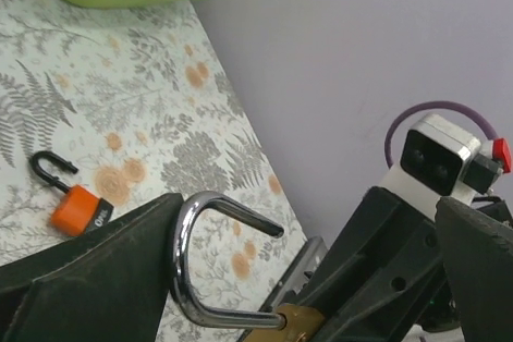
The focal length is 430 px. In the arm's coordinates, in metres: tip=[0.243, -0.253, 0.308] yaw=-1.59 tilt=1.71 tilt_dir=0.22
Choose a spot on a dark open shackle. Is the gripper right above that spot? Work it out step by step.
Dark open shackle: at (37, 167)
Going straight down, the gripper lands: left of the picture
Offset right in the picture ≈ -0.021 m (measured in the arm's xy plane; from this camera angle, the point appears right of the landing spot)
Offset up in the picture ≈ 0.188 m
Picture right, in the arm's axes = (cos(yaw), sin(yaw)) = (cos(-1.59), sin(-1.59)) = (-0.019, -1.000)
Picture up, in the arm's axes = (-sin(yaw), cos(yaw)) = (1.000, -0.019)
Move = offset right × picture right + offset up × picture up = -0.021 × (-0.019, -1.000) + 0.188 × (1.000, -0.019) = (0.188, 0.017) m
Target = tip + move = (0.243, -0.253) + (0.188, 0.017) = (0.431, -0.236) m
Length of the move = √(0.188² + 0.017²) = 0.189 m
Lined up (within 0.02 m)? 0.189 ≥ 0.02, so no
